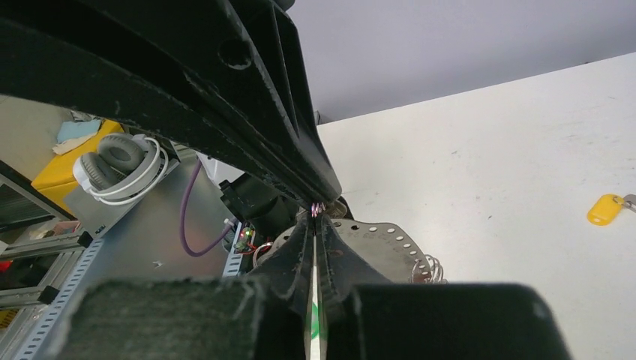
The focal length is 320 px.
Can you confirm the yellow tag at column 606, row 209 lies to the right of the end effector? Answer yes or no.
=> Yes.
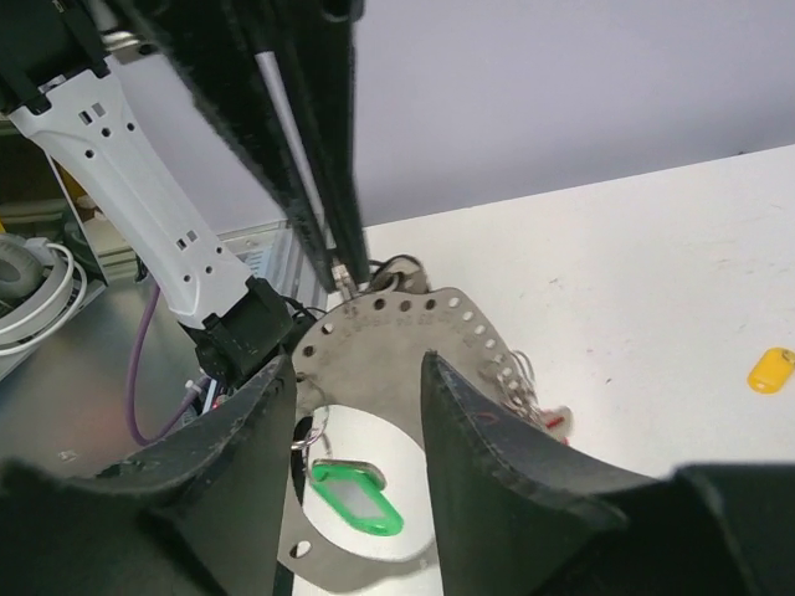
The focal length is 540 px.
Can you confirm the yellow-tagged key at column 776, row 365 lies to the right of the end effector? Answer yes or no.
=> Yes.
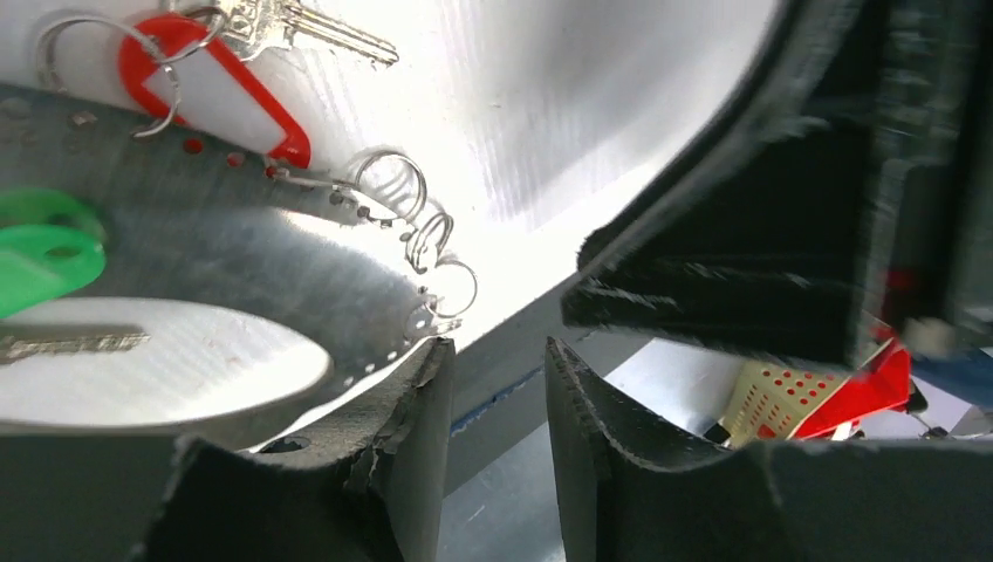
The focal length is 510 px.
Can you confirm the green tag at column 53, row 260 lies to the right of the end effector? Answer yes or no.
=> No.
